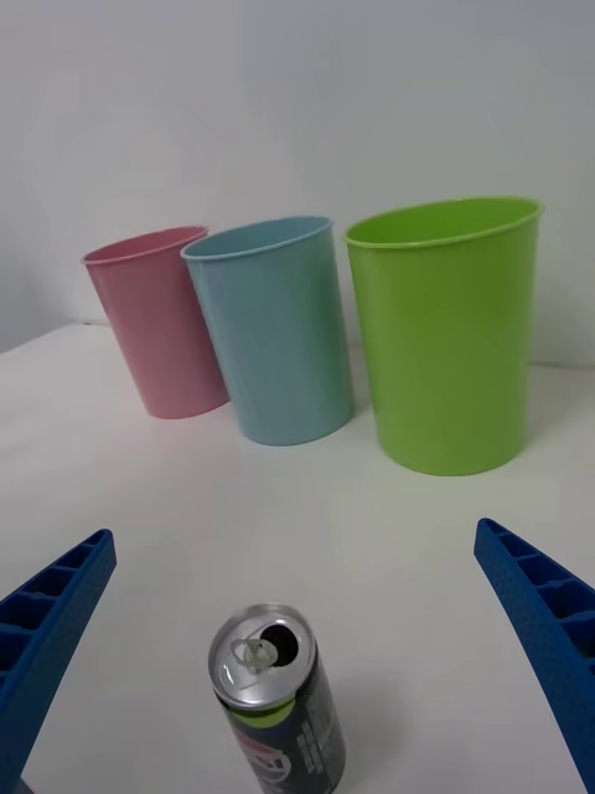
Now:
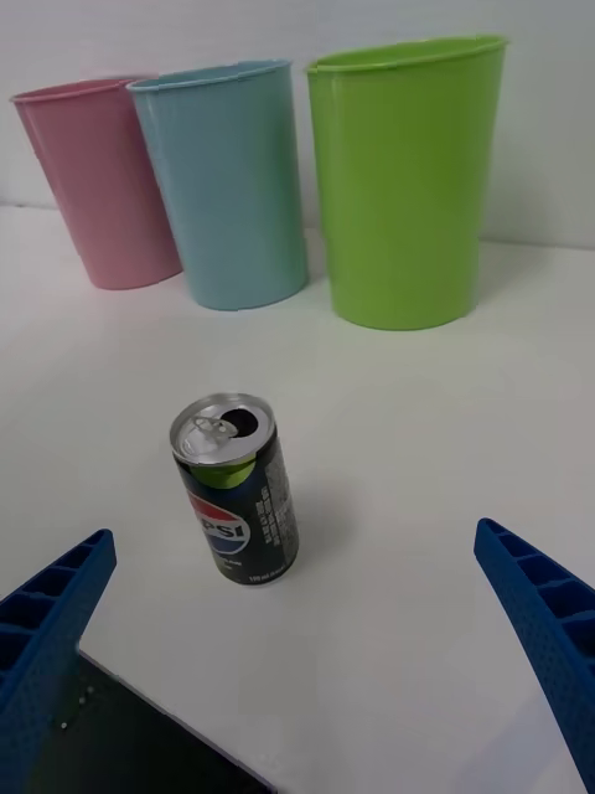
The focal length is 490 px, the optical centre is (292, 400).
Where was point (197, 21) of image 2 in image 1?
[248, 175]
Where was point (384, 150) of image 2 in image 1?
[425, 316]
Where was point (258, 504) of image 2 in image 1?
[299, 738]
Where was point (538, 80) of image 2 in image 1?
[576, 221]
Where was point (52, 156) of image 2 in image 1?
[115, 306]
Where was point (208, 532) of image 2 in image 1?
[250, 759]
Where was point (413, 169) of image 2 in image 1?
[454, 331]
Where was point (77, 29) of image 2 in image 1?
[144, 183]
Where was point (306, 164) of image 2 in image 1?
[350, 293]
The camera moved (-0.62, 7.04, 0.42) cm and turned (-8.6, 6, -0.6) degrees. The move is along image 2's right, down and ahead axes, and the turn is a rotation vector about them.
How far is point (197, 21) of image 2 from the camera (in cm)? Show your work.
Match in image 1: (248, 175)
Lens distortion: too large to triangulate
Estimated depth ≈ 62.7 cm
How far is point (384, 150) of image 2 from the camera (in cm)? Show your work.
Match in image 1: (425, 316)
Lens distortion: small
Corrected for the turn = (425, 316) rotated by (8.6, -6, 0.6) degrees = (376, 242)
Shift in y = 242 − 150 = 92 px
Pixels from centre = 242 − 400 = -158 px
Depth = (focal length × move down − pixels from centre × move ahead) ÷ shift = (490 × 7.04 − (-158) × 0.42) ÷ 92 = (3449.6 − (-66.36)) ÷ 92 = 3515.96 ÷ 92 = 38.2 cm
